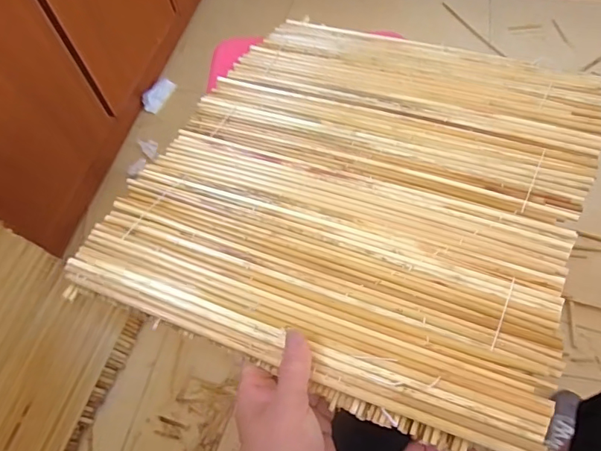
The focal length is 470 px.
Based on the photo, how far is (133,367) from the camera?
87.8cm

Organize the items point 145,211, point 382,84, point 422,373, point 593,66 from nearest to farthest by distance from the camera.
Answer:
point 422,373
point 145,211
point 382,84
point 593,66

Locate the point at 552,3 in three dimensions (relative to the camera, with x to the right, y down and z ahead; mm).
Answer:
(743, -652, 1307)

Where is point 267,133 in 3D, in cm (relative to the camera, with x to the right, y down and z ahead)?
(-3.2, -9.7, 50.1)

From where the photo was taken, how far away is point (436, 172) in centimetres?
43.3

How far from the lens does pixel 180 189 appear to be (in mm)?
461

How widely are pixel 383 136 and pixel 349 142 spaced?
0.03 meters

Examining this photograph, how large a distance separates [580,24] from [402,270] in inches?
50.38

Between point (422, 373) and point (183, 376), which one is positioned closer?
point (422, 373)

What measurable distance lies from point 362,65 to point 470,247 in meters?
0.28

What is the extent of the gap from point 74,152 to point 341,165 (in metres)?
0.69

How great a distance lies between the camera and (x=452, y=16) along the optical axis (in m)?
1.35

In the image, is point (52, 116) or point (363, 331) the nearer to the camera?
point (363, 331)

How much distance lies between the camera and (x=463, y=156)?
44.2 cm

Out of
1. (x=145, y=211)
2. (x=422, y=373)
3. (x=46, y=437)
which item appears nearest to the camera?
(x=422, y=373)

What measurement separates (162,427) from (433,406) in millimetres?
635

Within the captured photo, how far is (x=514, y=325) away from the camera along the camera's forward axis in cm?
33.5

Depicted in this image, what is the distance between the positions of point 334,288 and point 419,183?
0.13 m

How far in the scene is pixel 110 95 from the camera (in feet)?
3.48

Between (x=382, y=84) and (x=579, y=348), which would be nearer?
(x=382, y=84)

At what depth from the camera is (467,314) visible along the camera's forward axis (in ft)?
1.13

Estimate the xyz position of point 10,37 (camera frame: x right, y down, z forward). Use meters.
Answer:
(-0.457, -0.300, 0.799)

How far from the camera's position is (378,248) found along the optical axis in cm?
39.1
